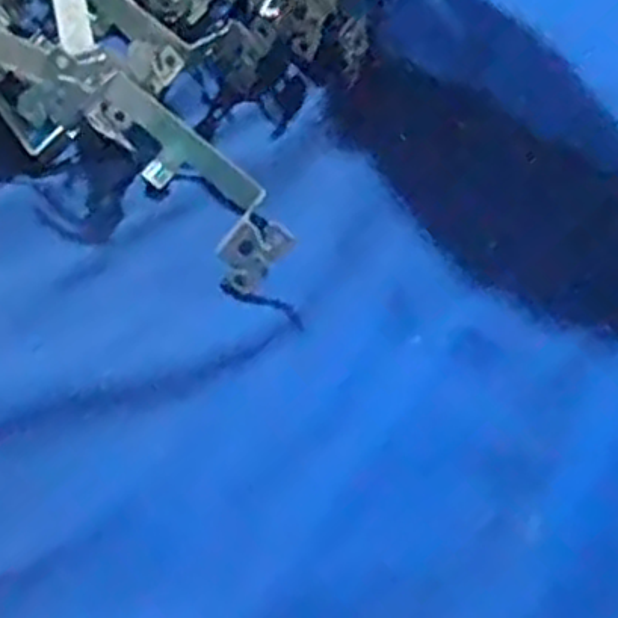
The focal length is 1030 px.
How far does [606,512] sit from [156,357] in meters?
0.156

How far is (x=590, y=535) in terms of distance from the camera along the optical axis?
0.356m

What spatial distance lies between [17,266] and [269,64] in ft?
0.420

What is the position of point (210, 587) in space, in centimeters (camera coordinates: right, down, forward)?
(-3.2, 8.8, 34.2)

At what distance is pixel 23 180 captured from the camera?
14.82 inches

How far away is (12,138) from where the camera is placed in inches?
14.92

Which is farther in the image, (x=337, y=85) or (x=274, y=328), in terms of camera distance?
(x=337, y=85)

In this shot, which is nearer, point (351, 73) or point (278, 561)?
point (278, 561)

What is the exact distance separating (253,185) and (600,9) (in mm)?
167

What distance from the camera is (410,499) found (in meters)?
0.357

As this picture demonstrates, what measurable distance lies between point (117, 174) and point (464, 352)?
0.460ft

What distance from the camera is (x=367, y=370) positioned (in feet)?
1.196

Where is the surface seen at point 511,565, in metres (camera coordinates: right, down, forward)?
(0.064, 0.081, 0.353)

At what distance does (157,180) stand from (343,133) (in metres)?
0.075

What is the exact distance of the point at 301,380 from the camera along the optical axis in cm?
36.3

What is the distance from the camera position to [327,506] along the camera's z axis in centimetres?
35.4

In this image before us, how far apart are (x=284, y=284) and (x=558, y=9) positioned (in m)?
0.174

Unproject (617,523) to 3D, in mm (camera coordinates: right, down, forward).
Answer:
(98, 68, 357)

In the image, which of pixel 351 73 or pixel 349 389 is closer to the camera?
pixel 349 389

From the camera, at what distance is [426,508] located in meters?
0.357

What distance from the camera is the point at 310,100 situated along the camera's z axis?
40.0 cm
